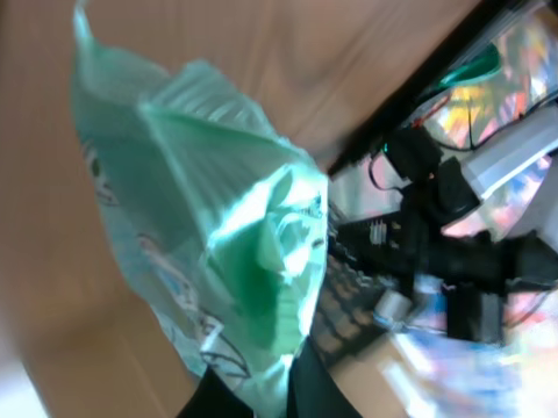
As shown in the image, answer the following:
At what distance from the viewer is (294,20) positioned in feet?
0.533

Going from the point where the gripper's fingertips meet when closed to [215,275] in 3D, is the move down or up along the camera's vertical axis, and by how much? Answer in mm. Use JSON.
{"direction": "up", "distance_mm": 23}

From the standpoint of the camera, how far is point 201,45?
5.45 inches

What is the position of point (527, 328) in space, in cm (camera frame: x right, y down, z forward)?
(67.7, 32.5, 106.1)

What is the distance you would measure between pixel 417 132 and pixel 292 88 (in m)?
0.305

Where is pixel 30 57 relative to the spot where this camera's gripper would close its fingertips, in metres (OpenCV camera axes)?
(-0.061, -0.075, 0.002)

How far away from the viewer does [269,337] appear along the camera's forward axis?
66 mm

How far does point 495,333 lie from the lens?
453mm

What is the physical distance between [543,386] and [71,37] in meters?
1.300

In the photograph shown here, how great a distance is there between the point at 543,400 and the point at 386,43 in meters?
1.152

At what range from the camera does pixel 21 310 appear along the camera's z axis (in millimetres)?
298

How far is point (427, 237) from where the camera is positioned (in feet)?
1.499

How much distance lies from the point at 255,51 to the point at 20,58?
9.6cm

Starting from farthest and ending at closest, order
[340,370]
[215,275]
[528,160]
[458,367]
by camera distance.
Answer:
[458,367], [340,370], [528,160], [215,275]

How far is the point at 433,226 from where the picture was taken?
471 millimetres

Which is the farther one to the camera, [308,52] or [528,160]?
[528,160]

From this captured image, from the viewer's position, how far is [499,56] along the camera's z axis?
38.8 cm

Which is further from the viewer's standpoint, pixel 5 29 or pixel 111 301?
pixel 111 301

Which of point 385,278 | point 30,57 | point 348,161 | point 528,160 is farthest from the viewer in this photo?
point 348,161

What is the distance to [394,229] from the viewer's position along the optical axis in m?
0.446

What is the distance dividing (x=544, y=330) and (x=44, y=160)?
1.280 metres

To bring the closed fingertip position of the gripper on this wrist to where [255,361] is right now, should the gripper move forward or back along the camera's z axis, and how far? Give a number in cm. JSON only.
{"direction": "back", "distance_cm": 2.9}

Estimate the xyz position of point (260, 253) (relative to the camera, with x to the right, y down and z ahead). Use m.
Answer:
(-0.003, 0.008, 0.068)

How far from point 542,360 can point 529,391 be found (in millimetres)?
91

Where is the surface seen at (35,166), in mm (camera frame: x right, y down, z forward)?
(-94, -16, 139)

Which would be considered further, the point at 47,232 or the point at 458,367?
the point at 458,367

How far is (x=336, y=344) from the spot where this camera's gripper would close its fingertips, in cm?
52.1
